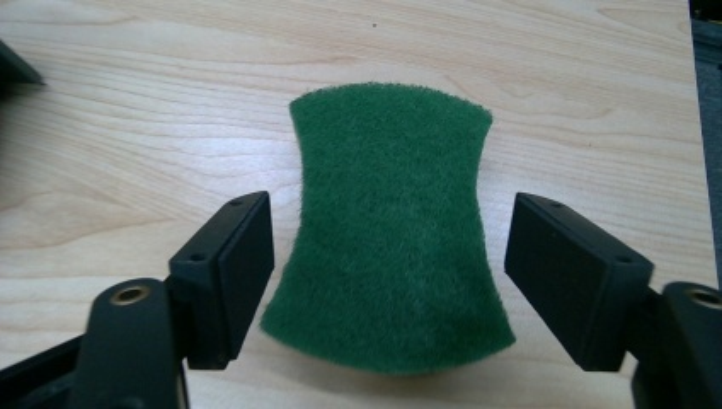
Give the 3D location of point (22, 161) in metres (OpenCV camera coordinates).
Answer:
(-0.143, -0.018, 0.156)

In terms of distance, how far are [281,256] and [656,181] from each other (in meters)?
0.158

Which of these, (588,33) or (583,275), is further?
(588,33)

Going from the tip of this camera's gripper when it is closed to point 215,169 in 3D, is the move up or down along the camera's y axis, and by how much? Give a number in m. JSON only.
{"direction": "up", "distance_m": 0.021}

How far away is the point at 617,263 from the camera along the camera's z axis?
67 mm

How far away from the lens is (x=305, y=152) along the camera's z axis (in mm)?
133

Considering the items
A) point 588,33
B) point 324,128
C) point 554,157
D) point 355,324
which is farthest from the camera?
point 588,33

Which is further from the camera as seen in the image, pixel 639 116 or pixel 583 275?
pixel 639 116

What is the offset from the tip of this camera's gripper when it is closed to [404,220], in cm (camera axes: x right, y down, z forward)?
(0.5, -0.1, 0.7)

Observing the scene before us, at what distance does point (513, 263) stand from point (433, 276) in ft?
0.077

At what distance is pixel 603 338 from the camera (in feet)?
0.234

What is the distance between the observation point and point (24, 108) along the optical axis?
165mm

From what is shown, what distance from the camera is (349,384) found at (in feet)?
0.422

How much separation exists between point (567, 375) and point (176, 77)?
0.664 ft

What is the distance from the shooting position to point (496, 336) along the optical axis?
11.4 centimetres

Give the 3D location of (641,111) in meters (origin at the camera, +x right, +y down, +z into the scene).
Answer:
(0.128, -0.042, 0.167)

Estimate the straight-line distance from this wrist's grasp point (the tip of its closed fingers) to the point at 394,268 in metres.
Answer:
0.013

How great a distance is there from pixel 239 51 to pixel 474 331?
6.21 inches

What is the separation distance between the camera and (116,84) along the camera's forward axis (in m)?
0.170

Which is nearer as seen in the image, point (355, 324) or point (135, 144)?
point (355, 324)

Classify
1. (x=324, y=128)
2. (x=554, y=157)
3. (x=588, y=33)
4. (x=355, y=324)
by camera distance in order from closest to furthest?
1. (x=355, y=324)
2. (x=324, y=128)
3. (x=554, y=157)
4. (x=588, y=33)

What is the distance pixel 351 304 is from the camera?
0.112 meters

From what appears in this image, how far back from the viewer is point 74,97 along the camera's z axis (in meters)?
0.167

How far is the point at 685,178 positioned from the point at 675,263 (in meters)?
0.039

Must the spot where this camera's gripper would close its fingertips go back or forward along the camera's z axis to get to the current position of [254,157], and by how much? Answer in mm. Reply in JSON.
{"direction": "forward", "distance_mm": 45}

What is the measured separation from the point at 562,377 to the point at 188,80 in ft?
0.641

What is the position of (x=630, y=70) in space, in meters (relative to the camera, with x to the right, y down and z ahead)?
(0.129, -0.063, 0.175)
